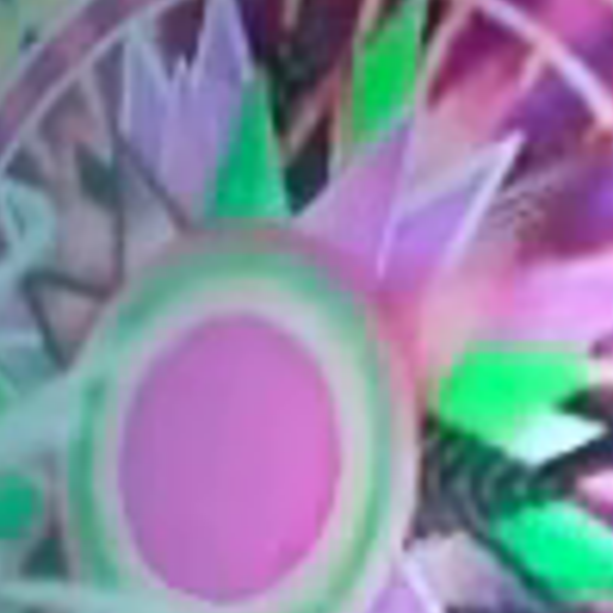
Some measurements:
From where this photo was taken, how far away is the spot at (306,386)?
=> Roughly 15.0 in
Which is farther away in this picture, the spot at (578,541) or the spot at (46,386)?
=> The spot at (46,386)
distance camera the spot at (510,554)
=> Roughly 13.2 in
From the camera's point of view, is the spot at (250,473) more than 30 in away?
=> No
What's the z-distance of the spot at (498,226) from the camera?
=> Roughly 14.0 in
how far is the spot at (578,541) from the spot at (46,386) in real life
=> Roughly 7.4 in
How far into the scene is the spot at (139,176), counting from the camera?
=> Roughly 17.0 in
